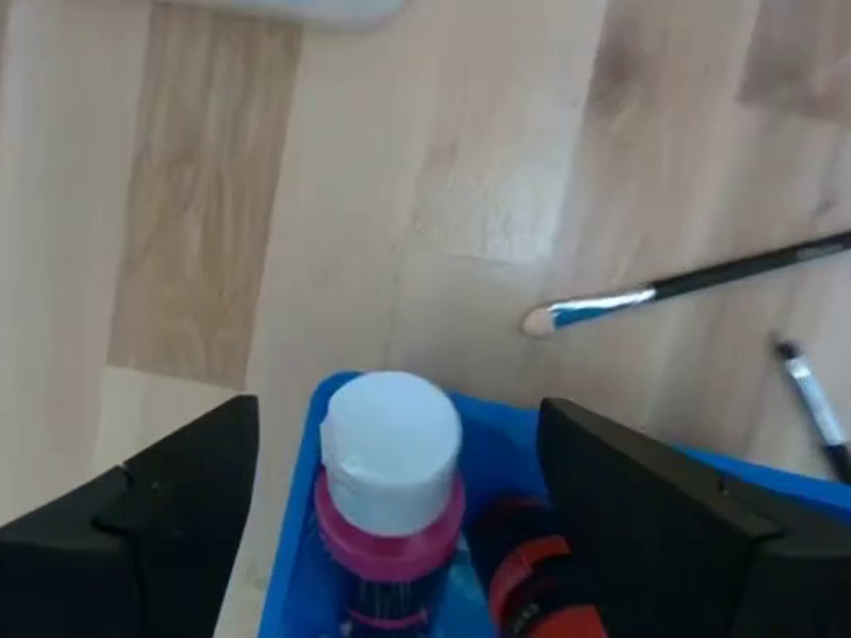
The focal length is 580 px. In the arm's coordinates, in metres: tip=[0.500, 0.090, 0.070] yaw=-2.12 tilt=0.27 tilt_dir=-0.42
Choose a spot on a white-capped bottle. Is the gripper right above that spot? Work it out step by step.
White-capped bottle: at (389, 488)
Going straight down, the gripper lands at: (401, 414)
Offset right in the picture ≈ -0.003 m
Offset up in the picture ≈ -0.012 m
Picture right, in the arm's axes = (cos(yaw), sin(yaw)) = (cos(-2.12), sin(-2.12)) = (-0.522, -0.853)
Picture up, in the arm's axes = (-sin(yaw), cos(yaw)) = (0.853, -0.522)
Move = offset right × picture right + offset up × picture up = -0.003 × (-0.522, -0.853) + (-0.012) × (0.853, -0.522) = (-0.009, 0.009) m
New position = tip + move = (0.500, 0.090) + (-0.009, 0.009) = (0.491, 0.099) m
Distance to move = √((-0.009)² + 0.009²) = 0.013 m
Lined up (within 0.02 m)? 0.013 < 0.02, so yes
